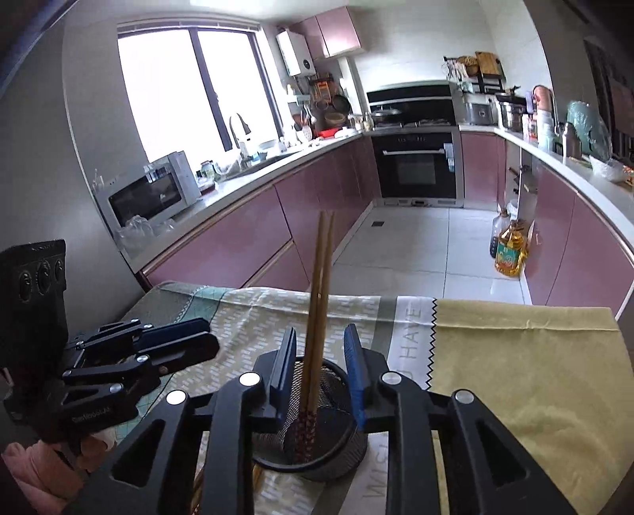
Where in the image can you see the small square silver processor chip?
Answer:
not in the image
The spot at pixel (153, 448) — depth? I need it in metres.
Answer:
0.05
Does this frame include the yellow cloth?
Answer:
yes
